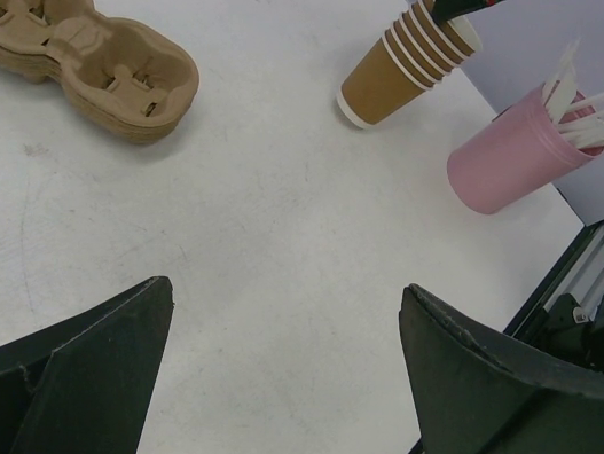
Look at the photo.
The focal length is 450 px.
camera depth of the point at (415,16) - 18.4 in
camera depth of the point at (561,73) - 18.8 in
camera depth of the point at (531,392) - 2.5 in
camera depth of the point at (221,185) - 18.5 in
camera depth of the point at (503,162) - 21.6 in
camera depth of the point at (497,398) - 2.9 in
